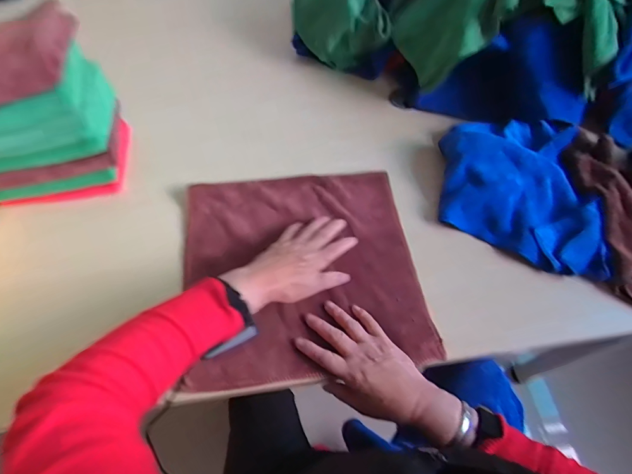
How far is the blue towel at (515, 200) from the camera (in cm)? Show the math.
Edge pixels: (439, 204), (603, 204)
True size ≈ 25.9 cm
Apparent size = 603 − 439 = 164 px
Focal length ≈ 370 px
Distance = focal length × true size / apparent size = 370 × 25.9 / 164 = 58.4 cm
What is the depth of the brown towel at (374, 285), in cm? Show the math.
Edge pixels: (184, 287), (421, 287)
True size ≈ 33.8 cm
Apparent size = 421 − 184 = 237 px
Distance = focal length × true size / apparent size = 370 × 33.8 / 237 = 52.8 cm
